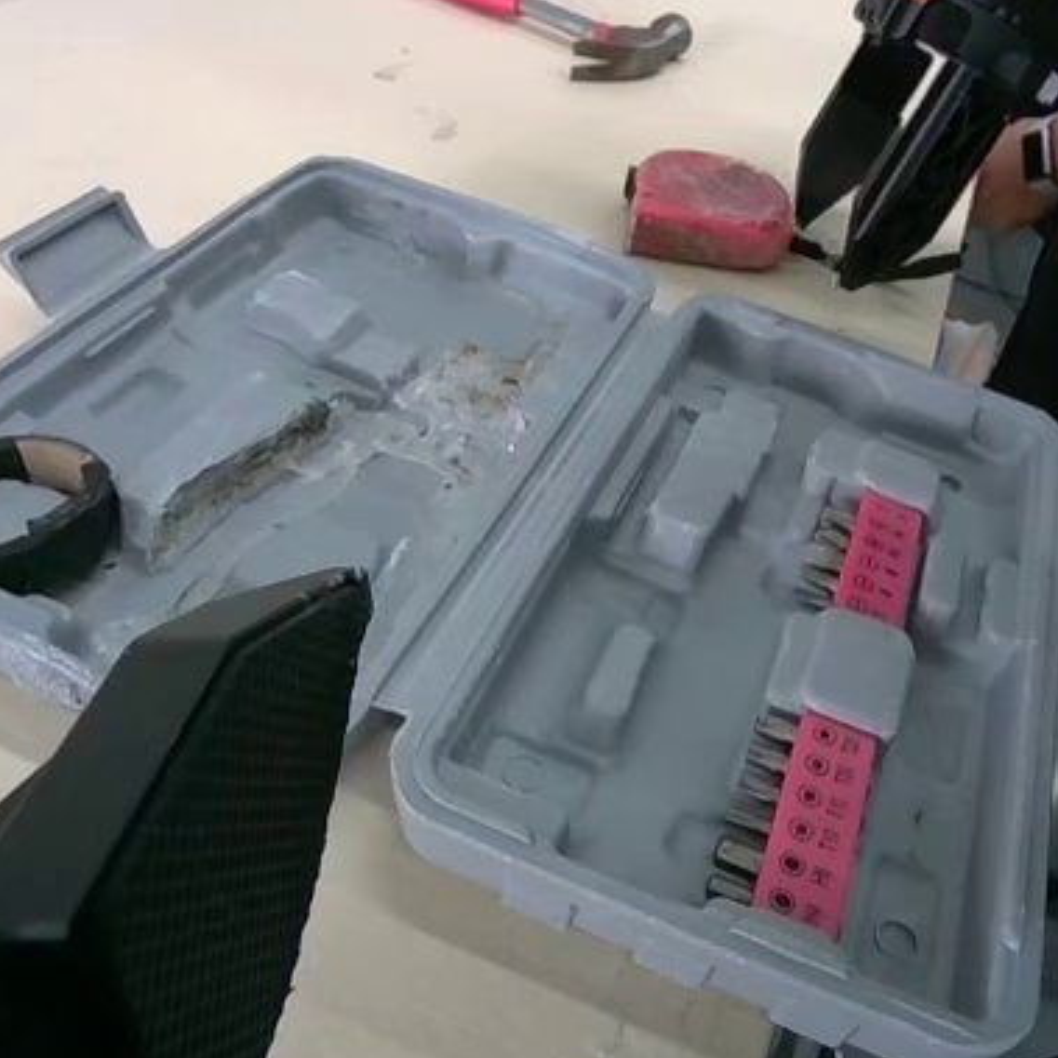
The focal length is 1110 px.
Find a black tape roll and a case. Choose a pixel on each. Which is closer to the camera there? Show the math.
Black tape roll: pixel (65, 540), depth ≈ 22.2 cm
Case: pixel (375, 372), depth ≈ 28.9 cm
Depths: 22.2 < 28.9
Answer: black tape roll
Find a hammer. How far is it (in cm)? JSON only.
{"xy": [623, 51], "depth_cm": 49.3}
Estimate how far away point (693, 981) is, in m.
0.192
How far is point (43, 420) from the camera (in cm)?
25.5
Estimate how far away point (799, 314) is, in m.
0.378
